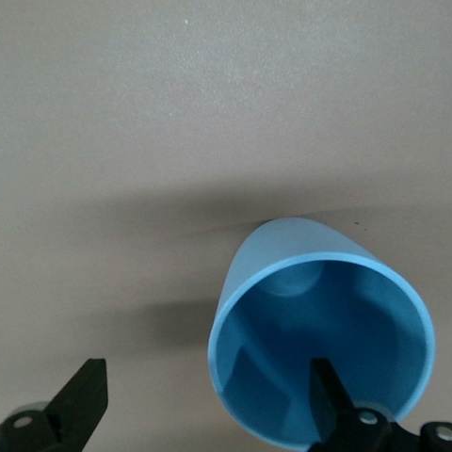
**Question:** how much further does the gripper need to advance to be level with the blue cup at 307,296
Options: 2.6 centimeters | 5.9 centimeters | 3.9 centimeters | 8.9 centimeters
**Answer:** 5.9 centimeters

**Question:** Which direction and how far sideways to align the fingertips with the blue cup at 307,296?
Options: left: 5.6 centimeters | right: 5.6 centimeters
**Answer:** right: 5.6 centimeters

